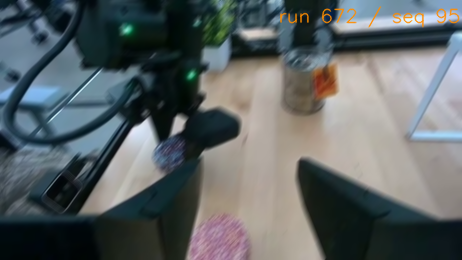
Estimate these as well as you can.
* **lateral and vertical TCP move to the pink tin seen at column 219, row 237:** left by 0.9 inches, down by 5.3 inches
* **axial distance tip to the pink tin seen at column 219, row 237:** 3.6 inches
